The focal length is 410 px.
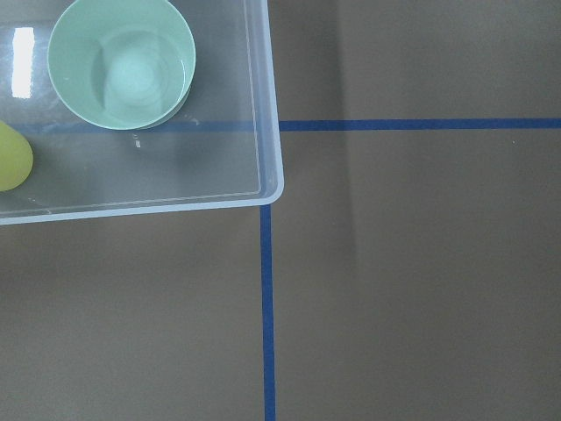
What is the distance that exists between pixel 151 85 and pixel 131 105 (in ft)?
0.087

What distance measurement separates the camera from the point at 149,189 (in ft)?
1.235

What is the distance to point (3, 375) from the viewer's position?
363 millimetres

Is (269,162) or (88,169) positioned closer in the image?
(269,162)

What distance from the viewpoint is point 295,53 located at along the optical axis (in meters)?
0.389

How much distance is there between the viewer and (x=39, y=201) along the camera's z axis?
37.1cm

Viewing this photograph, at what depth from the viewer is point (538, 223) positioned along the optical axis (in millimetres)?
395

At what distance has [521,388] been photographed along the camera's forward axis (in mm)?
388

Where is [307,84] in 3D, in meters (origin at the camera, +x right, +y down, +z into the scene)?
(0.025, -0.122, 0.389)

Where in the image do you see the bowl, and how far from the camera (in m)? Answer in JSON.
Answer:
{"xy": [122, 64], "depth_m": 0.379}

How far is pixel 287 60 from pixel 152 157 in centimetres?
15.7

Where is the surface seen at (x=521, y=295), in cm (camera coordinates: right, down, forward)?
(23.2, 7.9, 39.2)

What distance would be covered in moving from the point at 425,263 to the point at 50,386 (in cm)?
36.2

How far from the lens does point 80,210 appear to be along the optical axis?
0.372 metres

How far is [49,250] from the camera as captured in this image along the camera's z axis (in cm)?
36.9

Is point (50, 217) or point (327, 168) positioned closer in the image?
point (50, 217)

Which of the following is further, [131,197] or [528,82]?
[528,82]

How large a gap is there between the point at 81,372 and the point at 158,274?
0.361 ft
